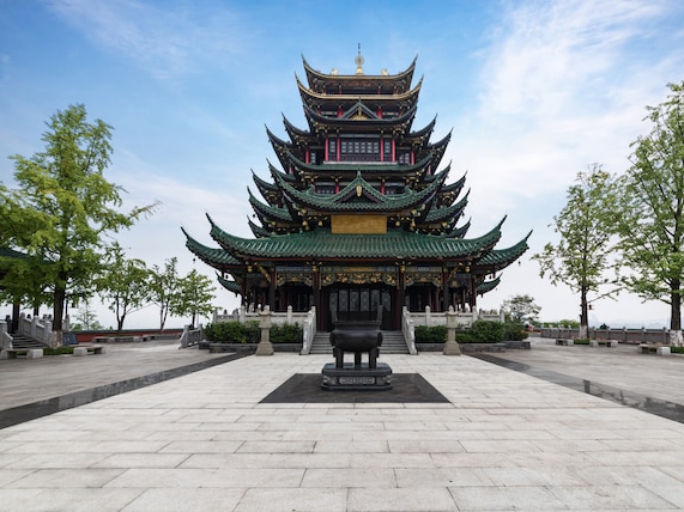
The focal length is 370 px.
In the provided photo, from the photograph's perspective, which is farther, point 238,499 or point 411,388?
point 411,388

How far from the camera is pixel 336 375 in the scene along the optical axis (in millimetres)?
8626

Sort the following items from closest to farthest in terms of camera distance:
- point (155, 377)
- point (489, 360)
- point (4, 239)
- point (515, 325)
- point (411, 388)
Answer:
point (411, 388), point (155, 377), point (489, 360), point (4, 239), point (515, 325)

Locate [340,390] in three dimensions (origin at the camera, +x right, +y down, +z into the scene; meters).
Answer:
(-0.02, 3.10, 8.57)

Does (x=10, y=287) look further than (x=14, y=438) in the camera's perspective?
Yes

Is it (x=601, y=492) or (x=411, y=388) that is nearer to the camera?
(x=601, y=492)

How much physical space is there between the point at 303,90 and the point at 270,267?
14.7m

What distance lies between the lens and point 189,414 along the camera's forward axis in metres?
6.62

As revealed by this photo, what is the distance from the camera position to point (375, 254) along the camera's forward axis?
19.8 meters

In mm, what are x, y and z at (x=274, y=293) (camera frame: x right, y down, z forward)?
(-3909, 2207, 21979)

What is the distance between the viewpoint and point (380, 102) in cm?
2764

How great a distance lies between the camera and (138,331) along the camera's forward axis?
35.2 meters

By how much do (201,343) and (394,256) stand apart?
1201cm

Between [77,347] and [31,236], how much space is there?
5.92 m

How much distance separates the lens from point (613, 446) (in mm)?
4777

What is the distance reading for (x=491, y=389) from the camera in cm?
875

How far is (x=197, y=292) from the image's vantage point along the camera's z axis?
36588mm

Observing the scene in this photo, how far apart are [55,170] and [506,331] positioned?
81.2ft

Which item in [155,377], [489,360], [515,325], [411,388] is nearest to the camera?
[411,388]

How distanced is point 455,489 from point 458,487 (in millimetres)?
72

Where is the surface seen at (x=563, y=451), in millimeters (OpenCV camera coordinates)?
(2798, 2468, 4610)

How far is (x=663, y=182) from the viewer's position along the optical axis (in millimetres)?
19995

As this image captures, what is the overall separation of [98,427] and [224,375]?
18.1 ft
